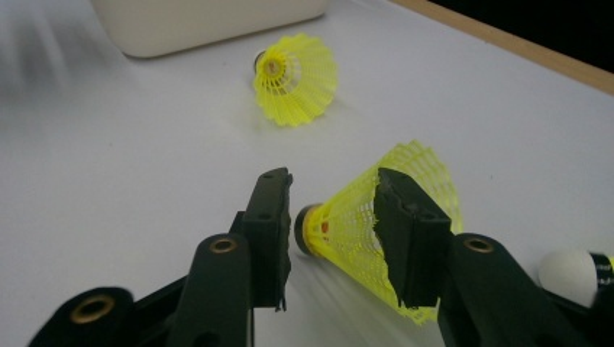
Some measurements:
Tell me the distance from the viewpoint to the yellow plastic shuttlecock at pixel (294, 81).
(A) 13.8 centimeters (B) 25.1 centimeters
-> (B) 25.1 centimeters
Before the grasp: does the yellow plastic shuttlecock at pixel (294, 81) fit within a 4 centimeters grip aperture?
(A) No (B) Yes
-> (A) No
